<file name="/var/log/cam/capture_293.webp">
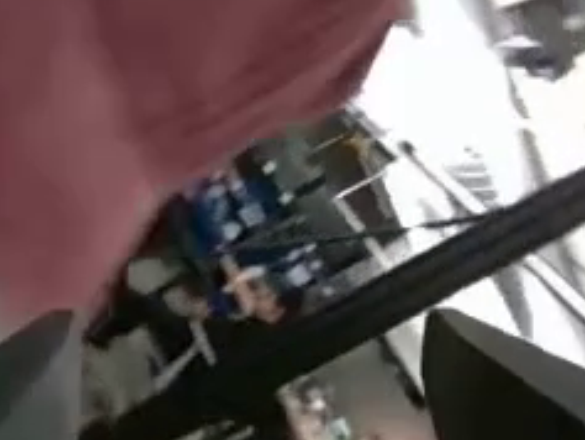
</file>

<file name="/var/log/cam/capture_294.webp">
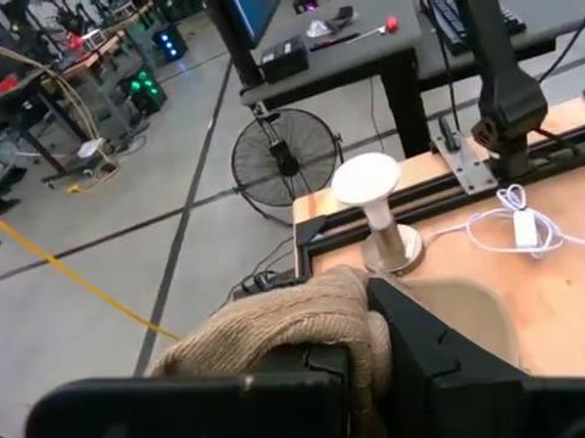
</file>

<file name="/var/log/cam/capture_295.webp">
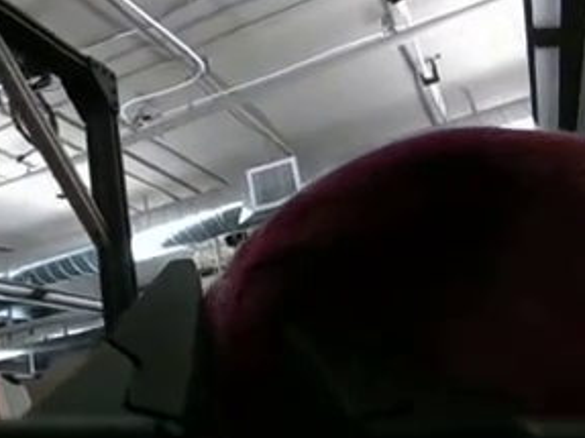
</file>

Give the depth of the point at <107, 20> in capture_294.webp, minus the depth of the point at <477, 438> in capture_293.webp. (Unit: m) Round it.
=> 5.1 meters
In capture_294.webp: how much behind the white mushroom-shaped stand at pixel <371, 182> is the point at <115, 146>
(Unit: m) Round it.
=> 4.0 meters
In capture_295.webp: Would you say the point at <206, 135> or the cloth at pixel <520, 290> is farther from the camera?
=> The point at <206, 135>
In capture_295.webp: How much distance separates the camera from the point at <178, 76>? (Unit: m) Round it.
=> 3.3 meters
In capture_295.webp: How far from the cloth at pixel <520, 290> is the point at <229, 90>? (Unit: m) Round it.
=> 3.4 meters
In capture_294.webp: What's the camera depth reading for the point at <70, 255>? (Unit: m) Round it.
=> 3.1 meters
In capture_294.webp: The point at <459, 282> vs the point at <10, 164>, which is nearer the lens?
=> The point at <459, 282>
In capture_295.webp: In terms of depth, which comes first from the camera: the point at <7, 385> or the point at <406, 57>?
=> The point at <7, 385>
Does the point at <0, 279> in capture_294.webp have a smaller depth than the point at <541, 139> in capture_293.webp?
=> Yes
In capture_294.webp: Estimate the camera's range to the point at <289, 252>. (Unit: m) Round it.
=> 2.0 meters
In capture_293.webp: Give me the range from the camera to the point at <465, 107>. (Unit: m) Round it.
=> 5.0 meters
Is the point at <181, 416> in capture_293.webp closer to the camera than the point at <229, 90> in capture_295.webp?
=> Yes
